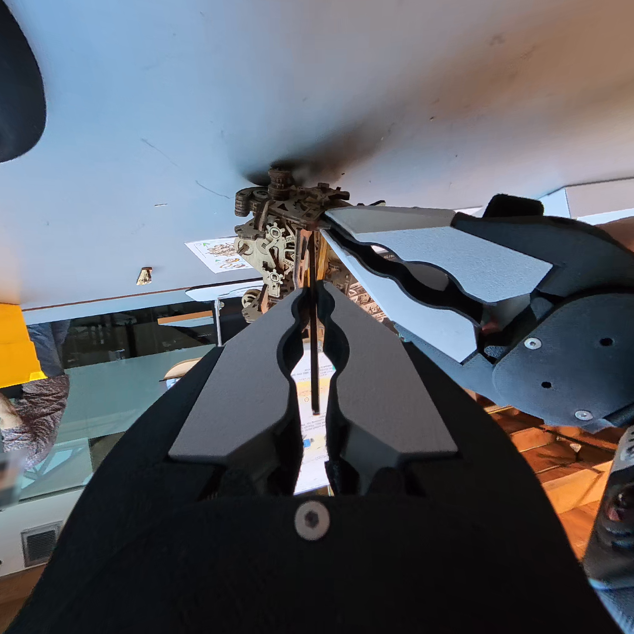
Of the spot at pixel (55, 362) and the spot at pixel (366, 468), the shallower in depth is the spot at pixel (366, 468).
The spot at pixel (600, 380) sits 123 mm from the camera.
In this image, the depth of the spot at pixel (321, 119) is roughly 132 mm.
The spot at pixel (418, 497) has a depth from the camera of 54 mm.
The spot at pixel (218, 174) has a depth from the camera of 163 mm.
